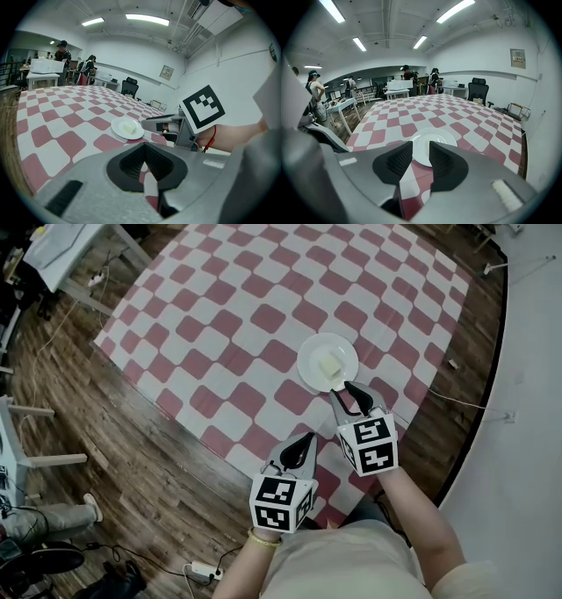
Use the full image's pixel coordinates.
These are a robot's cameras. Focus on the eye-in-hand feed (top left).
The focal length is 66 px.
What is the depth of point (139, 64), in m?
2.499
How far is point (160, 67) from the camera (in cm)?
243.0
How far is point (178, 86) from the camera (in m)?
2.427
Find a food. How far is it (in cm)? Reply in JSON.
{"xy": [129, 128], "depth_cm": 27.3}
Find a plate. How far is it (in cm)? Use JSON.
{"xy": [116, 127], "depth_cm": 26.4}
